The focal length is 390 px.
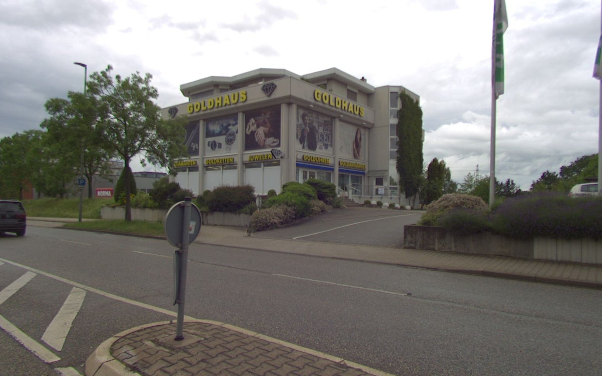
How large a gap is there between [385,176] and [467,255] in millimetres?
28045

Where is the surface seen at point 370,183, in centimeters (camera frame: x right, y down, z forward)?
(701, -41, 3934)

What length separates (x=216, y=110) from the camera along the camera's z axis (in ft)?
111

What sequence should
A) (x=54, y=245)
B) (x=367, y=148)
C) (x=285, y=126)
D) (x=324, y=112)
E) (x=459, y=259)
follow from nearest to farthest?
(x=459, y=259)
(x=54, y=245)
(x=285, y=126)
(x=324, y=112)
(x=367, y=148)

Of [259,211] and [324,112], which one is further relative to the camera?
[324,112]

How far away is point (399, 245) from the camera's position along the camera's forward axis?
1256cm

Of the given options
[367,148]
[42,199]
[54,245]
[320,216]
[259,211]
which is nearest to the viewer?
[54,245]

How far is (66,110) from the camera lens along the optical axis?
18126mm

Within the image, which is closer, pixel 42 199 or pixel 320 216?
pixel 320 216

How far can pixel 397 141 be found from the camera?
38.7 m

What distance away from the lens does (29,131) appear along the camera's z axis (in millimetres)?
59754

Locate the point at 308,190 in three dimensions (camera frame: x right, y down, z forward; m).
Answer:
(0.45, 0.17, 23.70)

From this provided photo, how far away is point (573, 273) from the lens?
330 inches

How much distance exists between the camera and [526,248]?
33.4 feet

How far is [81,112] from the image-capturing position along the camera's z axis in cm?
1844

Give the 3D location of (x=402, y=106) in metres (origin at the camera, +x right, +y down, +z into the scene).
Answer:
(10.04, -7.79, 38.70)

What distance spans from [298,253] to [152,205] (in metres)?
22.6

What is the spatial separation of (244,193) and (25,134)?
5345 centimetres

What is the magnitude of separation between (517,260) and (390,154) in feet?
96.8

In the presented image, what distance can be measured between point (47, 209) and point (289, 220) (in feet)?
142

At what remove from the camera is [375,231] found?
16053 millimetres

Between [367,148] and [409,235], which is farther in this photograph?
[367,148]

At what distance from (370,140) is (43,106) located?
2851 centimetres
